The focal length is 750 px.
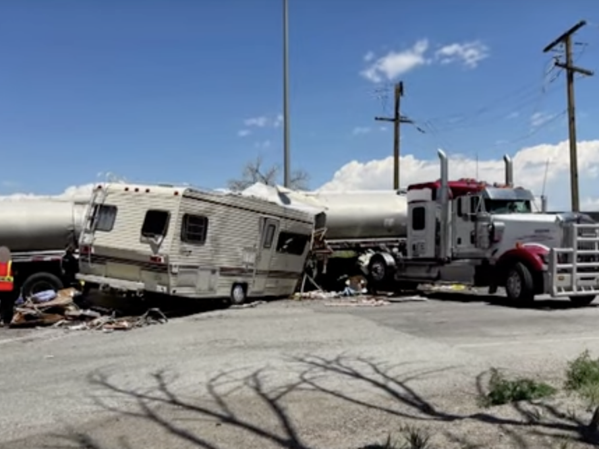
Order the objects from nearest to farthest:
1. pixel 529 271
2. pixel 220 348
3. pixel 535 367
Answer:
pixel 535 367, pixel 220 348, pixel 529 271

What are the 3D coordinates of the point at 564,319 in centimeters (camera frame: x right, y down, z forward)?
(492, 176, 1403)

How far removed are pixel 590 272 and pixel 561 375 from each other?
29.9ft

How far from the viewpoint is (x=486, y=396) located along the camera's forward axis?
7383 mm

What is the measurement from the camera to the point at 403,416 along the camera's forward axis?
6665mm

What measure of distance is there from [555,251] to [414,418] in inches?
423

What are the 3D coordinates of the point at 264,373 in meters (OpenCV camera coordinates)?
(-0.42, 1.75, 8.81)

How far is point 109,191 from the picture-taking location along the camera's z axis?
15.8m

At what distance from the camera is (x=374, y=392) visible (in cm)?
779

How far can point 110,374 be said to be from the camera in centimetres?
899

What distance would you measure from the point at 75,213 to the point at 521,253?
11.1 meters

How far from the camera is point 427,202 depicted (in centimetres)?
1992

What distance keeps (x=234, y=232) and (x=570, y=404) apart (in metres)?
10.7

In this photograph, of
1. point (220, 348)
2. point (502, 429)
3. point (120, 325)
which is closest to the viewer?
point (502, 429)

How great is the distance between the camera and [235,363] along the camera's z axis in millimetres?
9485

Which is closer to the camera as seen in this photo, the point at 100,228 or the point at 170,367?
the point at 170,367

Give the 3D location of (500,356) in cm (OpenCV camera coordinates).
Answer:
(260, 171, 973)

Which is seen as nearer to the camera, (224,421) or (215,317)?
(224,421)

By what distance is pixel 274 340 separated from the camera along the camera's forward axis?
11456 millimetres

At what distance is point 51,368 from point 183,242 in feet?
19.3

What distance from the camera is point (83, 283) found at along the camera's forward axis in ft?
52.6

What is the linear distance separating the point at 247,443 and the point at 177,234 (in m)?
9.37
